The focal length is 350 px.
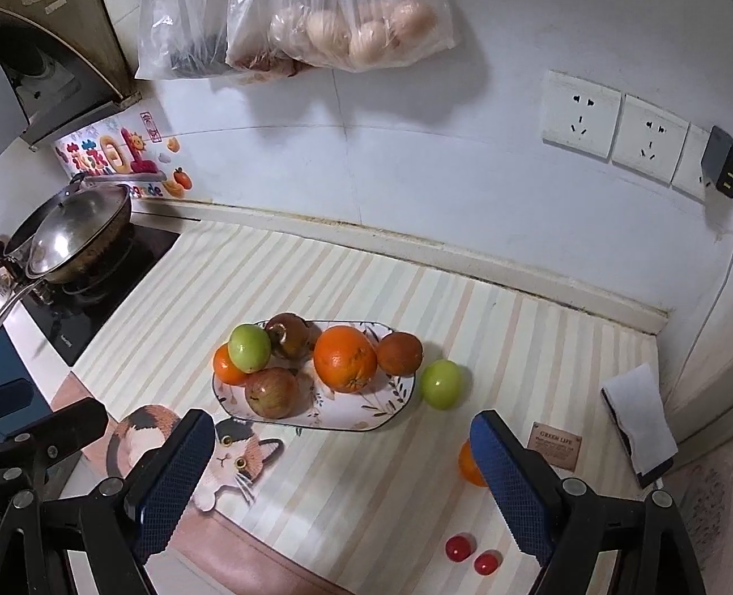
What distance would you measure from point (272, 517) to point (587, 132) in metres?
0.58

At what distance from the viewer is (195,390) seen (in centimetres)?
47.0

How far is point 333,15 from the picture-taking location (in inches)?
10.13

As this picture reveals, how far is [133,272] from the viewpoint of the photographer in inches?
26.53

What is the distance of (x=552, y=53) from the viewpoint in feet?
0.86

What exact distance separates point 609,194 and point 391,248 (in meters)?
0.36

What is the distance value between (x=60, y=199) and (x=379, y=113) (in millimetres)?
1119

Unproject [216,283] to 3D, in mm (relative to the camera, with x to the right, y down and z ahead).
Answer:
(-279, -29, 613)

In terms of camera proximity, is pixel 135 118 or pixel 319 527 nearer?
pixel 319 527

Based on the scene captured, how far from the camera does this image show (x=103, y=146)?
0.71 meters

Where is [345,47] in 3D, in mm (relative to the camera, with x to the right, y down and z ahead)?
(-16, -248, 284)

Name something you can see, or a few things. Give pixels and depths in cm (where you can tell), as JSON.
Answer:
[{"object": "green apple", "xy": [250, 348], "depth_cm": 39.8}, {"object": "white cloth", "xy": [638, 423]}, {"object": "patterned oval plate", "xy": [338, 418], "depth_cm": 41.4}, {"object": "small brown card", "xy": [556, 443], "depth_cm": 36.6}]

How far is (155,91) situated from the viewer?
1.656 ft

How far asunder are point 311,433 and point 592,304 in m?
0.46

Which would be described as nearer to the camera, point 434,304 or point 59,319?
point 434,304

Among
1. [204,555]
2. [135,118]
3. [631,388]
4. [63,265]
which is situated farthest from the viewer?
[135,118]

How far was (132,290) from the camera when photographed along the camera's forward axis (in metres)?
0.64

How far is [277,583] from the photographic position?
0.947ft
